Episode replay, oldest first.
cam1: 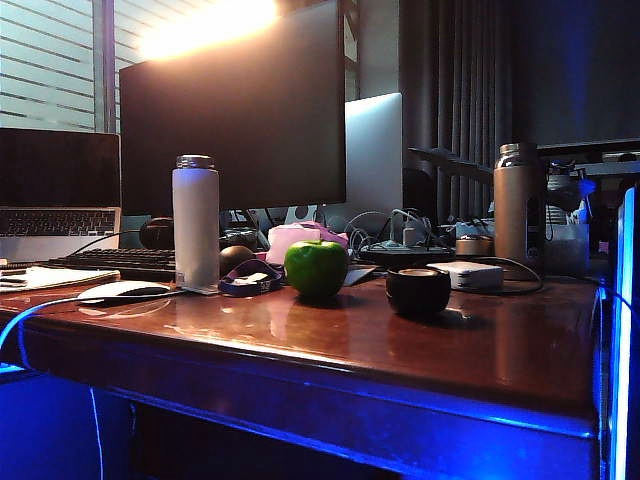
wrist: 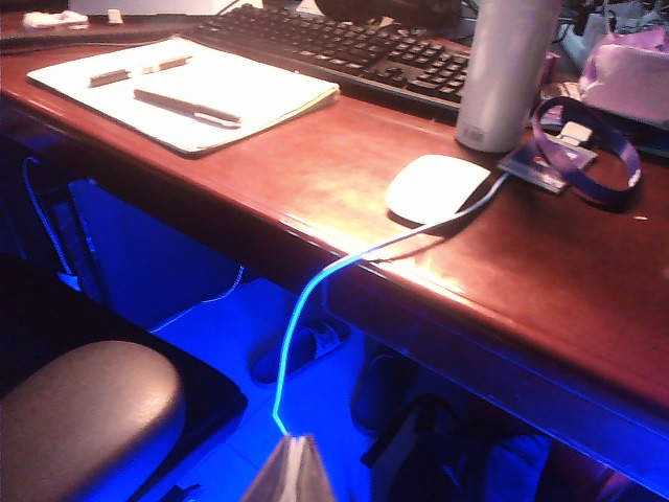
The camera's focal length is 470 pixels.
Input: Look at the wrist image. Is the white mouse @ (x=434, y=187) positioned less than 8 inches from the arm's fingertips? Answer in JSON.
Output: {"answer": false}
